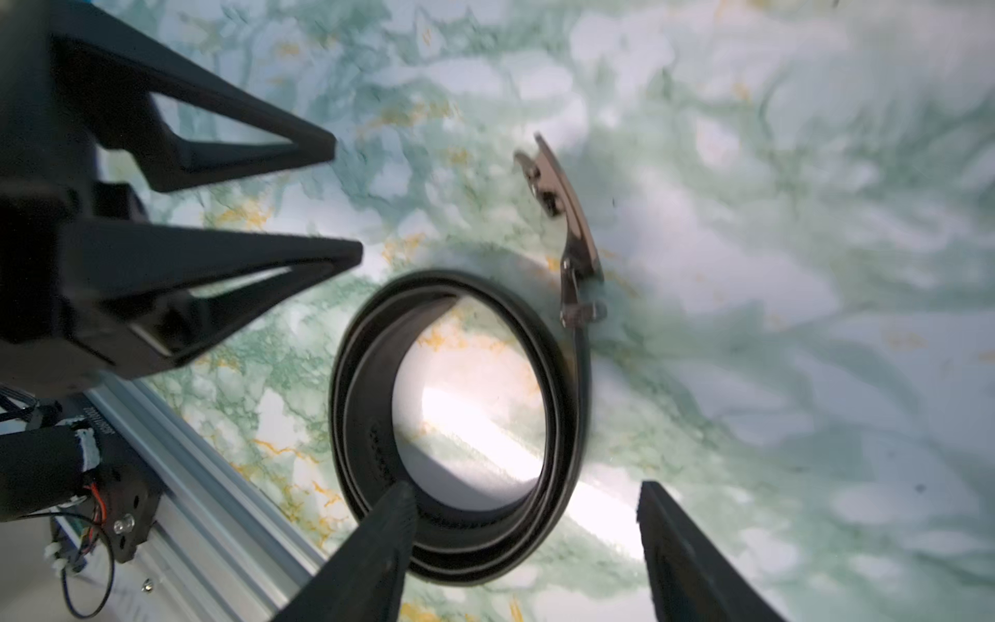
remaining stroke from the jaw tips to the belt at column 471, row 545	39mm
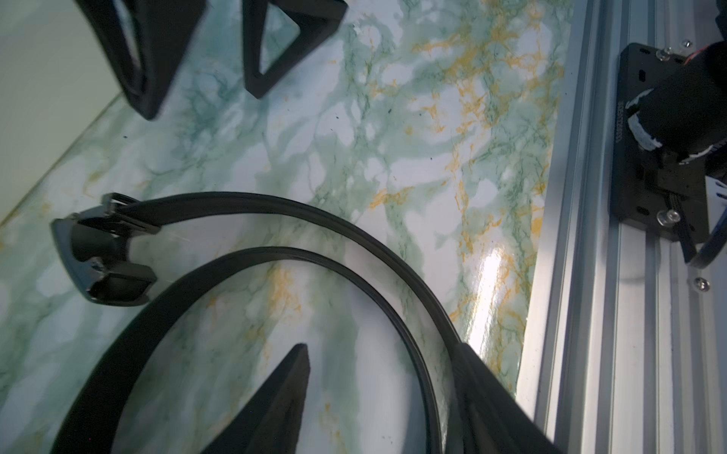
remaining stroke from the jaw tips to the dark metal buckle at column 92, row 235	83mm
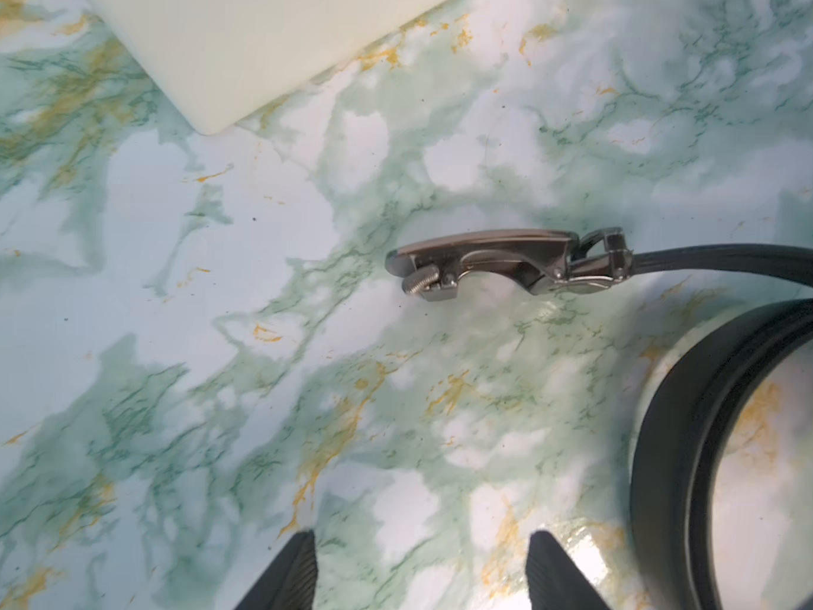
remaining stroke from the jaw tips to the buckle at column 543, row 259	93mm
